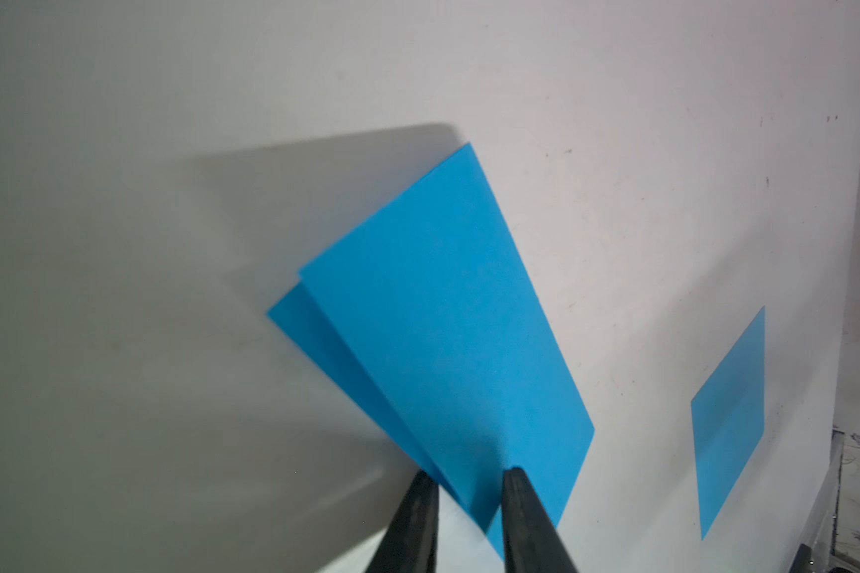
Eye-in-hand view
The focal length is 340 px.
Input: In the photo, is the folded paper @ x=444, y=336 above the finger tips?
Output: yes
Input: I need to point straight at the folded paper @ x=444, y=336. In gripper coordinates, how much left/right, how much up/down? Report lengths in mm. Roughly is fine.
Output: left by 7 mm; up by 39 mm
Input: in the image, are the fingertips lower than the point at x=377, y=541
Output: no
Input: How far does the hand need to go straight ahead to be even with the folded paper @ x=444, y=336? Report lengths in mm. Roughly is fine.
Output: 12 mm
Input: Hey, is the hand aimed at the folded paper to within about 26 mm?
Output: no
